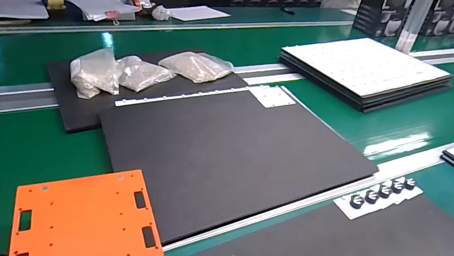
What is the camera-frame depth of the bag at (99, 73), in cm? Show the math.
Opposite edges: (70, 72), (122, 72)
True size across the view ≈ 13.3 cm
Size in pixels = 122 − 70 = 52 px
Focal length ≈ 310 px
Depth = focal length × true size / size in pixels = 310 × 13.3 / 52 = 79.3 cm
